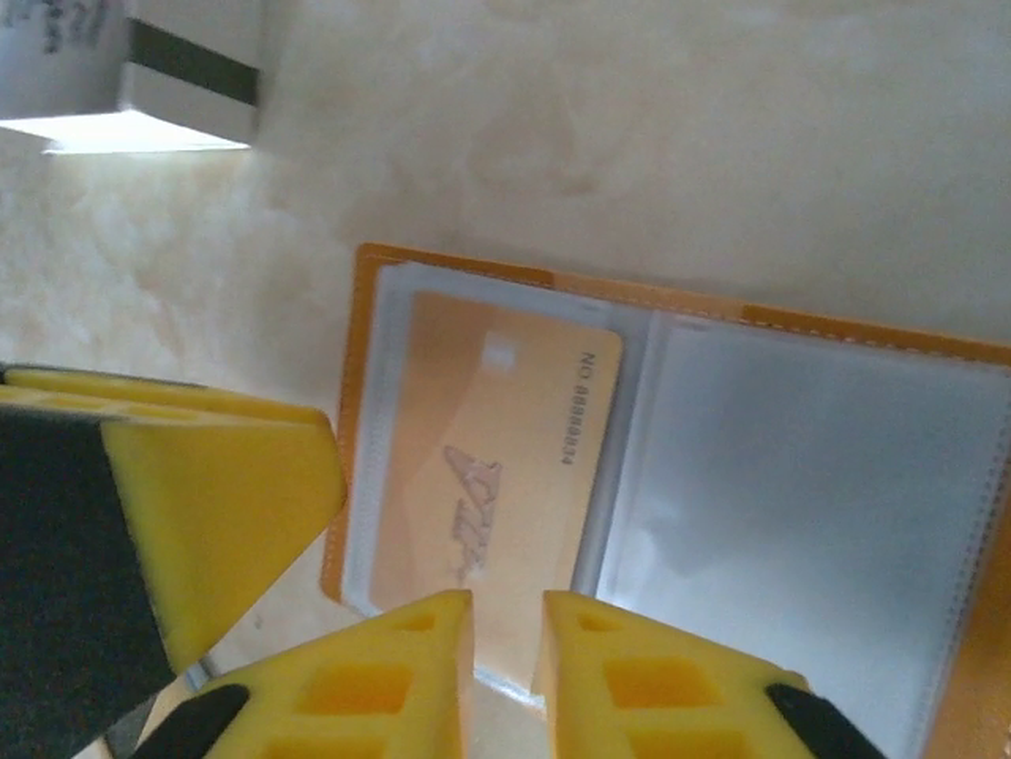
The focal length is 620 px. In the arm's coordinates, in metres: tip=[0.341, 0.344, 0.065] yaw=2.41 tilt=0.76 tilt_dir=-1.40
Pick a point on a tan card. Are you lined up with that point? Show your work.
Tan card: at (507, 388)
Where the gripper would land if lowered vertically: (629, 557)
Offset right in the image ≈ -0.031 m
Offset up in the image ≈ 0.034 m
Image right, in the arm's axes = (cos(yaw), sin(yaw)) = (cos(2.41), sin(2.41)) = (-0.744, 0.668)
Image up, in the arm's axes = (-sin(yaw), cos(yaw)) = (-0.668, -0.744)
Move = offset right · image right + offset up · image up = -0.031 · (-0.744, 0.668) + 0.034 · (-0.668, -0.744) = (0.000, -0.046) m
Goal = tip + move = (0.341, 0.344) + (0.000, -0.046) = (0.341, 0.298) m
Length of the move = √(0.000² + (-0.046)²) = 0.046 m
Lined up (within 0.02 m)? 0.046 ≥ 0.02, so no
